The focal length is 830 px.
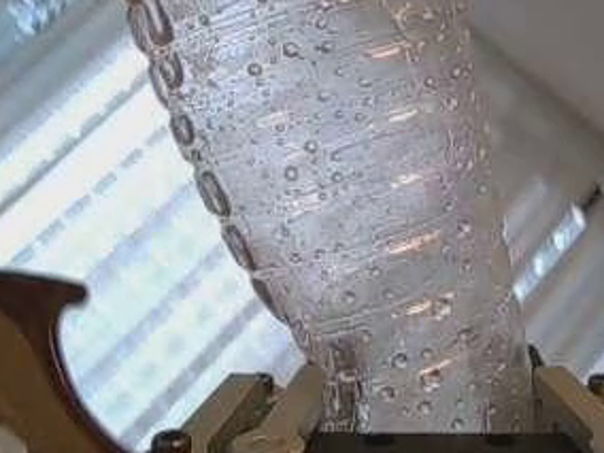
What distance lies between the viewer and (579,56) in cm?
228.5

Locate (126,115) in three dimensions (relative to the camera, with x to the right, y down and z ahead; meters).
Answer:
(-0.555, -0.358, 2.714)

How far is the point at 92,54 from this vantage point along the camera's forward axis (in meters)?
2.78

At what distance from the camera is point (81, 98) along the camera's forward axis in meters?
2.73

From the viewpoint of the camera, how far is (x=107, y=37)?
9.175 ft

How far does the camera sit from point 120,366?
2511 mm

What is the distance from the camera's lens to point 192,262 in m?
2.59

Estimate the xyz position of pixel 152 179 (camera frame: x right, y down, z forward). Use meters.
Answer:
(-0.462, -0.150, 2.657)

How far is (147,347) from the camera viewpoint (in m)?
2.52

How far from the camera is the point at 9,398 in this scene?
5.712 ft

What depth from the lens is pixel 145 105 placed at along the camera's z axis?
2703 millimetres
